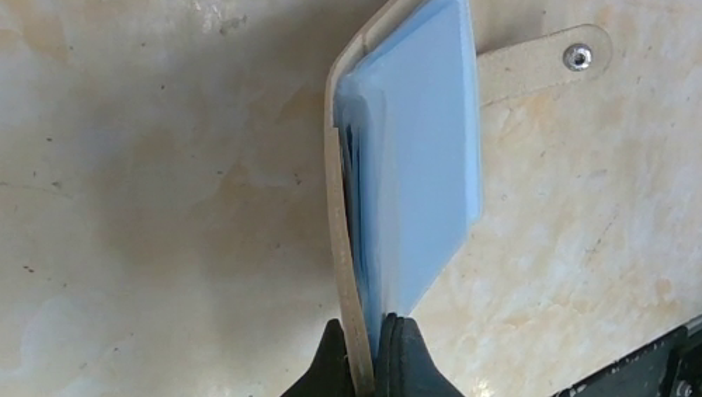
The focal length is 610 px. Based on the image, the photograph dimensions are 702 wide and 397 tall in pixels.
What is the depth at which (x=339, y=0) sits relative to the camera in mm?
189

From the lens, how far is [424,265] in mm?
202

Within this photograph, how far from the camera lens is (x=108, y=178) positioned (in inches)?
6.37

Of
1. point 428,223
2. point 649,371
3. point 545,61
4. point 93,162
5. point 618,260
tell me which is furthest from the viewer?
point 649,371

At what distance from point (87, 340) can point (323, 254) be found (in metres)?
0.080

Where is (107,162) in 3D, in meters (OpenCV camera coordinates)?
(-0.063, -0.009, 0.160)

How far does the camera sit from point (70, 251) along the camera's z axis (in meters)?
0.160

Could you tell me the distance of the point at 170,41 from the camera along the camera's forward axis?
16.2 centimetres

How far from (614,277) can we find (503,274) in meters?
0.109

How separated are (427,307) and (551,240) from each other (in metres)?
0.084

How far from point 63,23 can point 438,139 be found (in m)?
0.108

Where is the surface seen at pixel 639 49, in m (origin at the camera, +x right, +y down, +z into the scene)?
(0.141, -0.072, 0.295)

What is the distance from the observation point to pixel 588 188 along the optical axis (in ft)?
0.994

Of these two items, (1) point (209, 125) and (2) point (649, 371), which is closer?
(1) point (209, 125)

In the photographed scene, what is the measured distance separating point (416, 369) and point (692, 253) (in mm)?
379

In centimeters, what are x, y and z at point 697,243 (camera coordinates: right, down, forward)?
(24.3, 3.1, 41.2)

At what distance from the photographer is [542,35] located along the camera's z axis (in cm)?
24.9

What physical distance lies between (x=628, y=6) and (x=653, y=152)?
0.302 feet

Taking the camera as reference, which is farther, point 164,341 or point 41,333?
point 164,341

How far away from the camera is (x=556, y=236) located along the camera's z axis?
298 mm

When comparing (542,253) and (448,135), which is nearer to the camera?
(448,135)

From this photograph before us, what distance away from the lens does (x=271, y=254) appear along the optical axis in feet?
0.652

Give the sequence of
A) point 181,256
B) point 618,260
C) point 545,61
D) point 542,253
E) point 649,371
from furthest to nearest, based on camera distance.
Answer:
point 649,371 > point 618,260 > point 542,253 > point 545,61 > point 181,256
